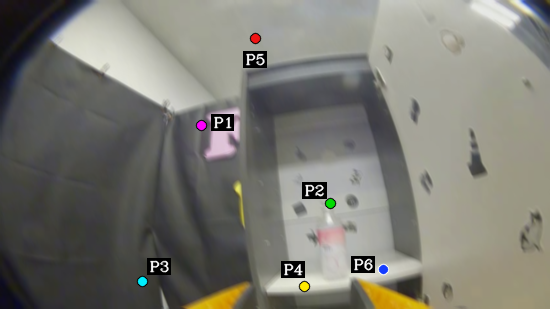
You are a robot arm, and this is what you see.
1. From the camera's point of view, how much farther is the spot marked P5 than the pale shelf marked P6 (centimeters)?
roughly 164.2 cm
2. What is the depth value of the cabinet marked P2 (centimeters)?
roughly 46.3 cm
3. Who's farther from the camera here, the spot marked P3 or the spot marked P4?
the spot marked P3
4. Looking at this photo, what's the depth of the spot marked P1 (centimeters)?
roughly 126.2 cm
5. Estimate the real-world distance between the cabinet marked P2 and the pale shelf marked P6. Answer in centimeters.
roughly 23.5 cm
